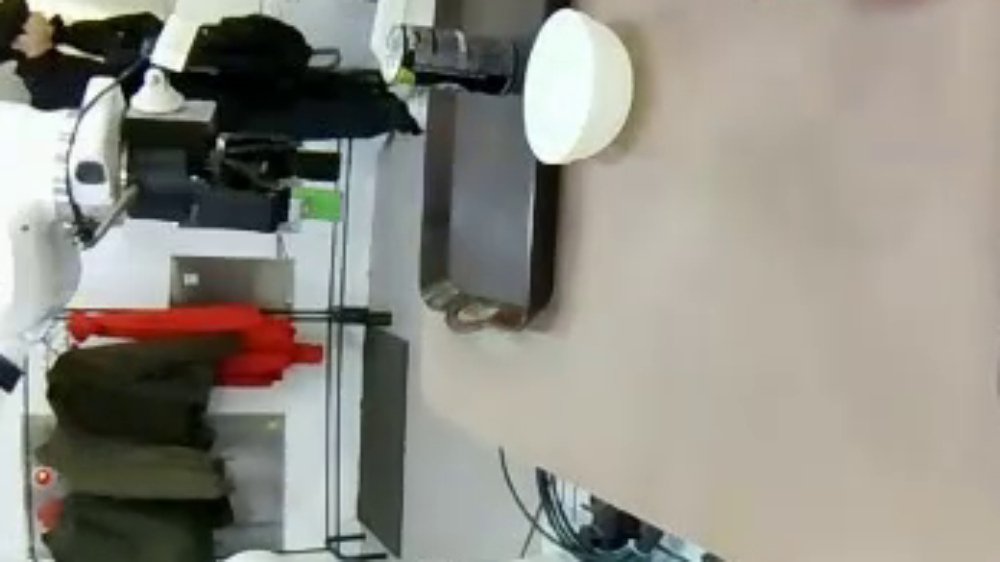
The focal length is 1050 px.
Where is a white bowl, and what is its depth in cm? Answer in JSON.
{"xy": [580, 79], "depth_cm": 70.9}
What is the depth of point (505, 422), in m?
0.94
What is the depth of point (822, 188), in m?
0.56
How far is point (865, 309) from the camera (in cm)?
53.2
